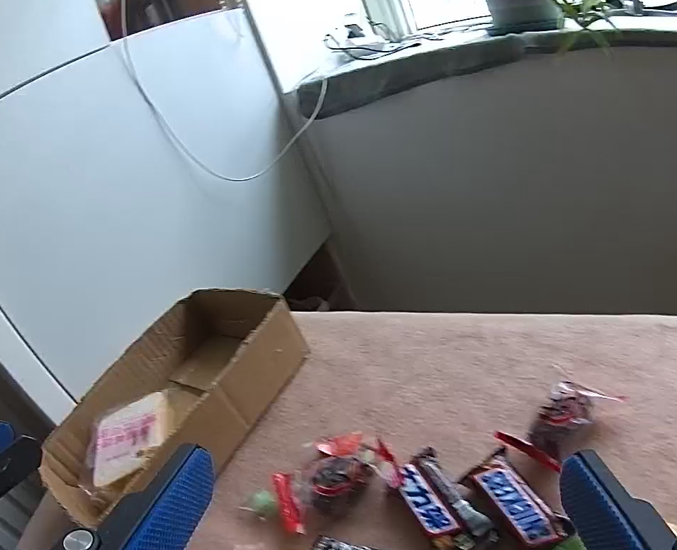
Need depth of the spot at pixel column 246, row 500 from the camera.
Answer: 290 mm
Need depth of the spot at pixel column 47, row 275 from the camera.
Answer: 437 mm
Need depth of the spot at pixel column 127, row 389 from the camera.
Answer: 417 mm
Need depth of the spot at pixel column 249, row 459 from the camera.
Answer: 324 mm
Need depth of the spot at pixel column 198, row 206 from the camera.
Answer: 648 mm
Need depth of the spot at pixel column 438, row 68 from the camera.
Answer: 650 mm
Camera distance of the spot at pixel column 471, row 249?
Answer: 819 mm
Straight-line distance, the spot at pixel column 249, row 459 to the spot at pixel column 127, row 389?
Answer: 183 mm
